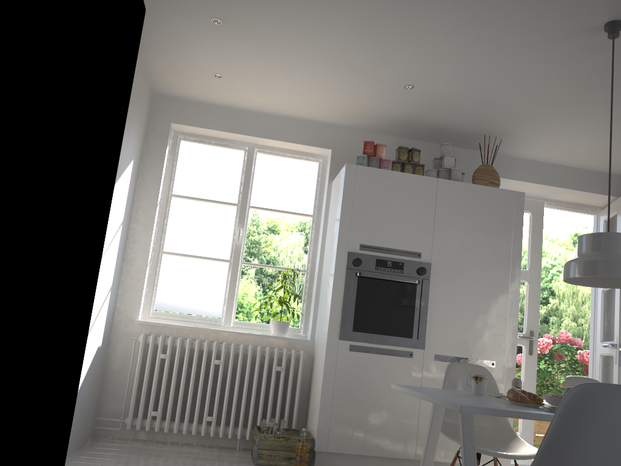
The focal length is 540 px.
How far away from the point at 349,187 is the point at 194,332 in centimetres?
156

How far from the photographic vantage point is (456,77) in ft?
11.2

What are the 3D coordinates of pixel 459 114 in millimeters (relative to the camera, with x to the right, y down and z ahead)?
(1089, -1021, 3929)

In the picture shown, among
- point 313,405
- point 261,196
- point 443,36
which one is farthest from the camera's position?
point 261,196

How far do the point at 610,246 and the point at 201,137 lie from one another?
311 centimetres

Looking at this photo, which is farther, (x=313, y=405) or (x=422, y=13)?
(x=313, y=405)

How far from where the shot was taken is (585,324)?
13.0 meters

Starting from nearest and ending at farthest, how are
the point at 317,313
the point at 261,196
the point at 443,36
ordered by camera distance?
the point at 443,36
the point at 317,313
the point at 261,196

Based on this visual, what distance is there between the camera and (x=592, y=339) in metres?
4.89

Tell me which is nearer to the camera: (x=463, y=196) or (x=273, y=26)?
(x=273, y=26)

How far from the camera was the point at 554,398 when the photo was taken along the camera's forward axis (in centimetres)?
235

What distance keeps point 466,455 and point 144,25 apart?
9.58ft

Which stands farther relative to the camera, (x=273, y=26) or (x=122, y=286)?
(x=122, y=286)

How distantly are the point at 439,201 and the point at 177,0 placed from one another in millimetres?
2169

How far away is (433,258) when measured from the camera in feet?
12.6

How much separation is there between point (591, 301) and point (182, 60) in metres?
4.11

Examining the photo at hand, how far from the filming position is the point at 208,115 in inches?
167

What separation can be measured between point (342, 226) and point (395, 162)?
66 cm

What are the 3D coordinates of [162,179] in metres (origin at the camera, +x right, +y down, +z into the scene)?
(-1.14, -0.58, 4.14)

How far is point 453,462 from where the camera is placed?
281cm

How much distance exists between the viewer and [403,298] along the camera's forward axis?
12.3 ft

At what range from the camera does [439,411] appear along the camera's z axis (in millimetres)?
2445

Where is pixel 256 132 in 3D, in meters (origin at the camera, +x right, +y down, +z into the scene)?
(-0.43, -0.97, 4.29)
